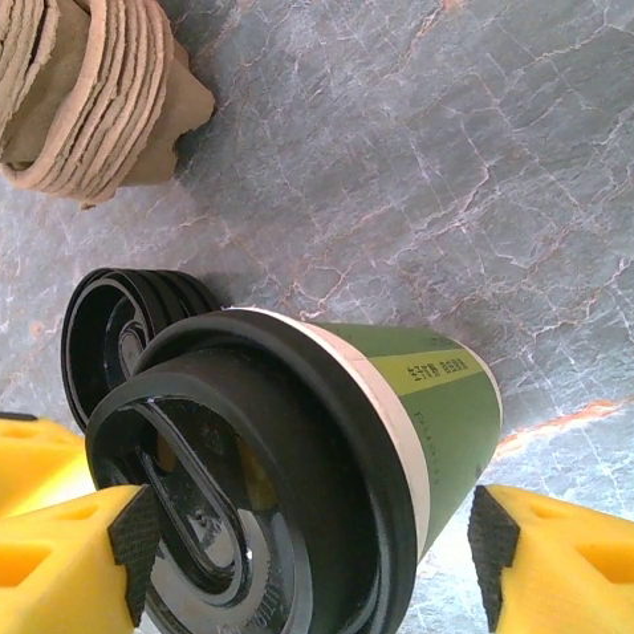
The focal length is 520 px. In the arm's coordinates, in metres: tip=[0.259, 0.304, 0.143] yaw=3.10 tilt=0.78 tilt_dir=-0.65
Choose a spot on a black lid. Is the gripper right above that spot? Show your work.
Black lid: at (268, 553)
Spot straight below the gripper: (313, 508)
Offset right in the picture ≈ -0.014 m
Offset up in the picture ≈ -0.014 m
Picture right, in the arm's axes = (cos(yaw), sin(yaw)) = (cos(3.10), sin(3.10)) = (-0.999, 0.042)
Picture up, in the arm's axes = (-sin(yaw), cos(yaw)) = (-0.042, -0.999)
Move = offset right * picture right + offset up * picture up = -0.014 * (-0.999, 0.042) + (-0.014) * (-0.042, -0.999) = (0.015, 0.013) m
New position = tip + move = (0.259, 0.304) + (0.015, 0.013) = (0.274, 0.317) m
Length of the move = sqrt(0.015^2 + 0.013^2) = 0.01985 m
Lined up (within 0.02 m)? 0.01985 < 0.02, so yes
